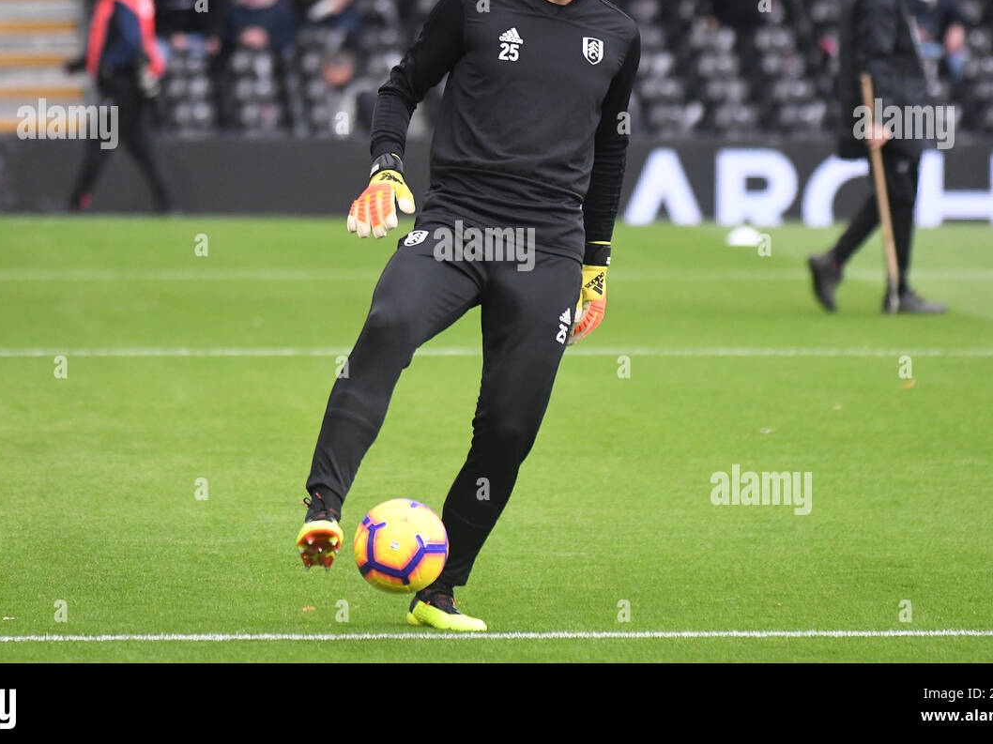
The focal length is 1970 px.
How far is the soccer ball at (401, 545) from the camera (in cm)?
530.1
